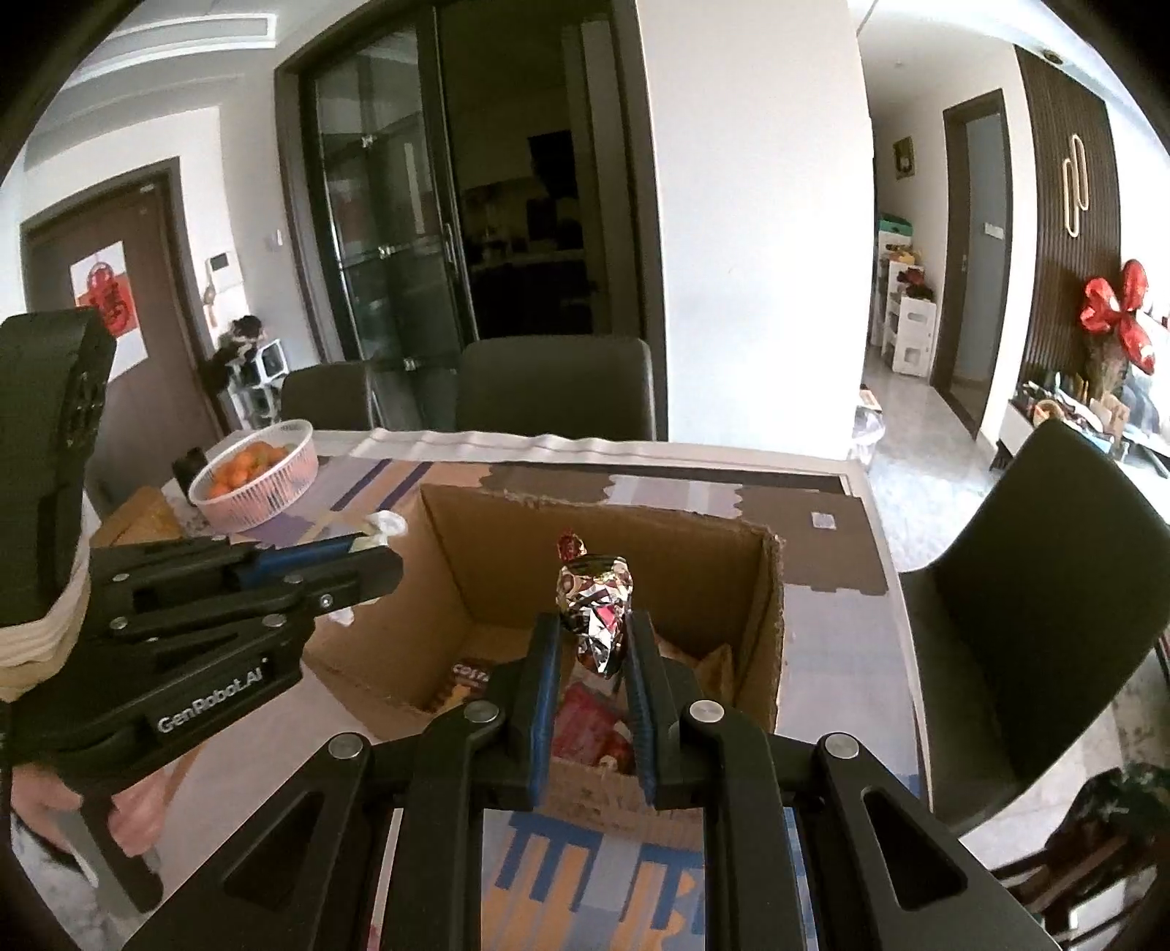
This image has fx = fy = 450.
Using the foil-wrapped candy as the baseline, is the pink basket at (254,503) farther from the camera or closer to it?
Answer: Farther.
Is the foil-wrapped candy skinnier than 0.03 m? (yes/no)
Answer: Yes.
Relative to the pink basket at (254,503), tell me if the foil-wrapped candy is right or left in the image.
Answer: Right.
